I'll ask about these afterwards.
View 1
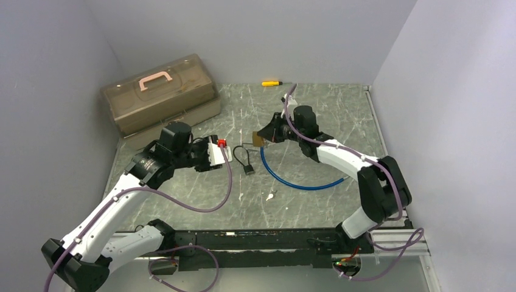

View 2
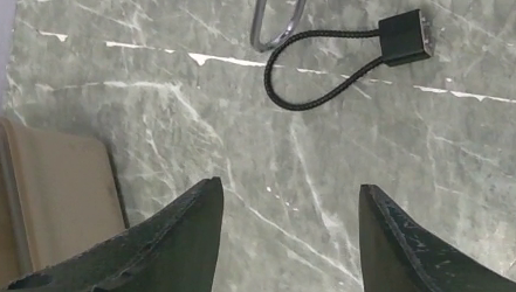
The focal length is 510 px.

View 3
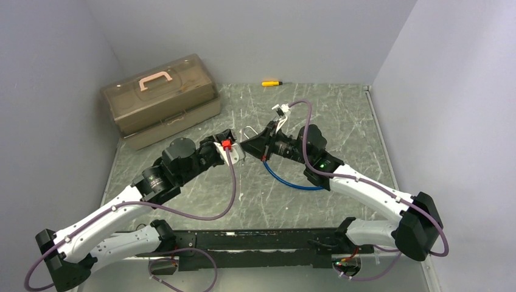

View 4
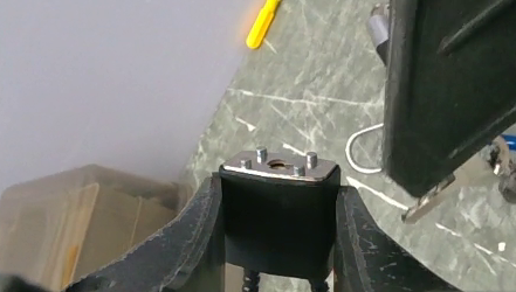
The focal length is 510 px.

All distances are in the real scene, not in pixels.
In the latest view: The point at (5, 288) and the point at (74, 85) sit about 620 millimetres from each other.
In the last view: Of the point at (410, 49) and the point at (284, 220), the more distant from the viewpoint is the point at (284, 220).
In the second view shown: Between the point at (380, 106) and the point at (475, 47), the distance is 79 millimetres.
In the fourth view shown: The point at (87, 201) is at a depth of 454 millimetres.
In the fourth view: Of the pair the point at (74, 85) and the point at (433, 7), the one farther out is the point at (74, 85).
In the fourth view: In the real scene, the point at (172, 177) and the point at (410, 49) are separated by 646 millimetres, point to point.
